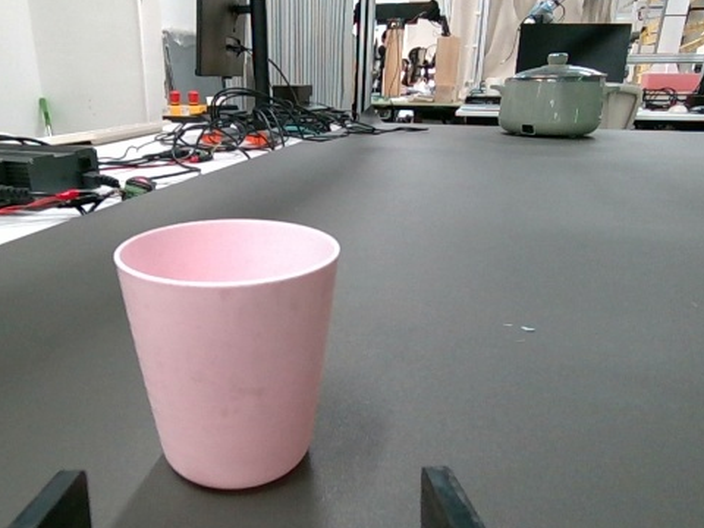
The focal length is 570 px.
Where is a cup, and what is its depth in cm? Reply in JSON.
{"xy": [231, 351], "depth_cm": 16.9}
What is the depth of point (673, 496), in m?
0.20
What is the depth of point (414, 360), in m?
0.29
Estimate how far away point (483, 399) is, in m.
0.26
